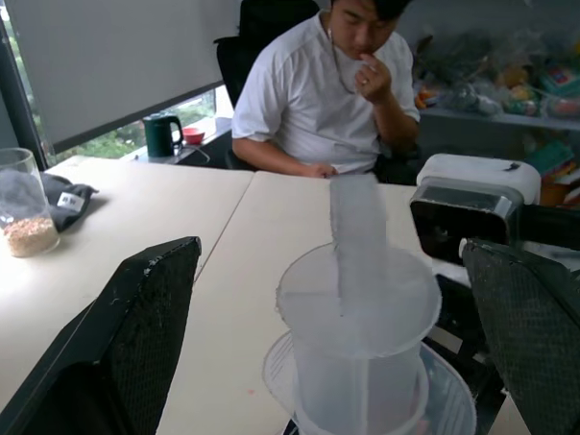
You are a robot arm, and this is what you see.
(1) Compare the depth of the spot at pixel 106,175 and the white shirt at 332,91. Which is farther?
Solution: The white shirt at 332,91
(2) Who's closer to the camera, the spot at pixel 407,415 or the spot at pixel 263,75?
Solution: The spot at pixel 407,415
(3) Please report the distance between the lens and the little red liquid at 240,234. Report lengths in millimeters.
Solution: This image doesn't seem to have a little red liquid in it.
